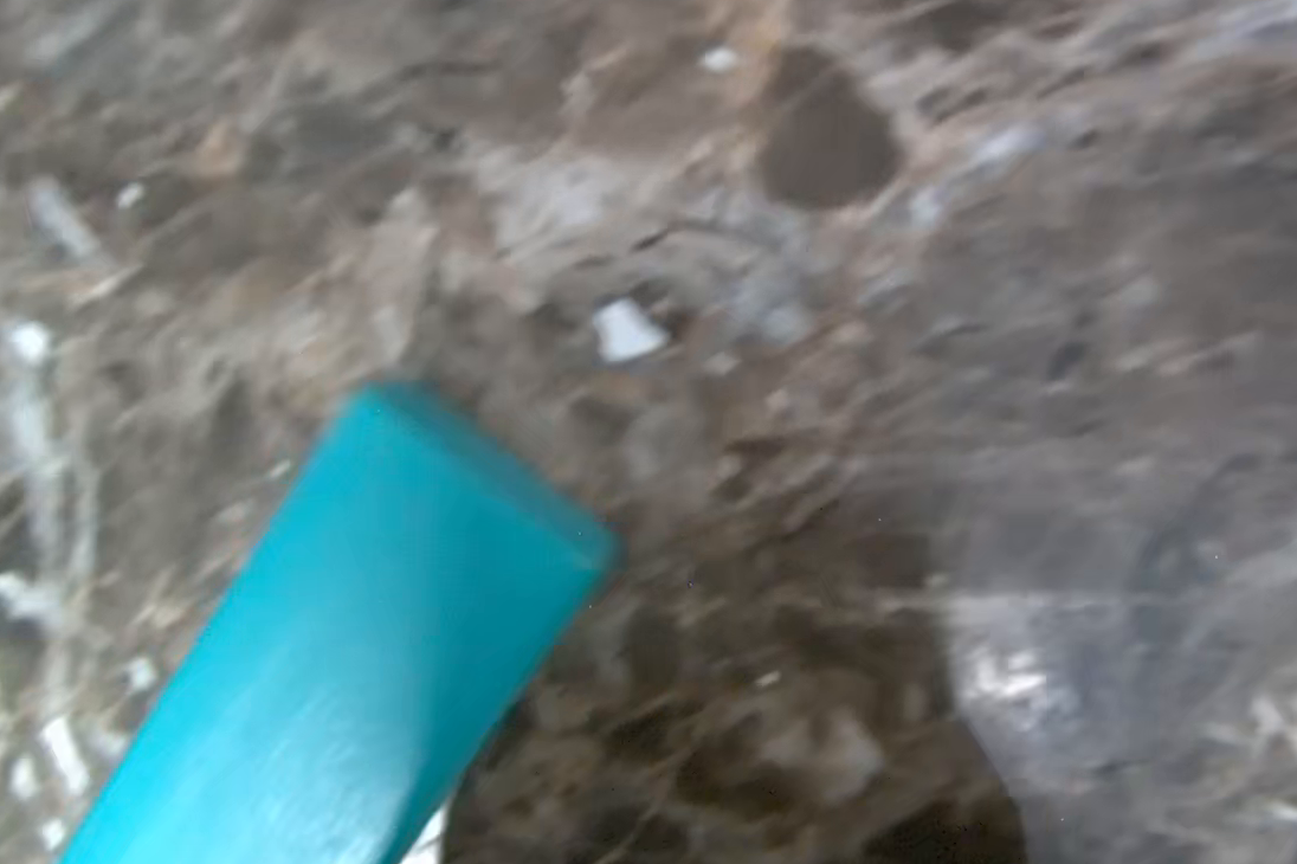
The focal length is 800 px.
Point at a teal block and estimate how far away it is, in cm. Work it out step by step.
Position in the image: (415, 581)
Opposite edges: (210, 622), (449, 792)
Apparent size = sqrt((449 - 210)^2 + (792 - 622)^2) = 293 px
Actual size ≈ 2.9 cm
Depth = focal length * actual size / apparent size = 800 * 2.9 / 293 = 7.9 cm
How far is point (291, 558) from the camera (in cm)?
7.9
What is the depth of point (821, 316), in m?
0.09
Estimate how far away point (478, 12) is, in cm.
8.7
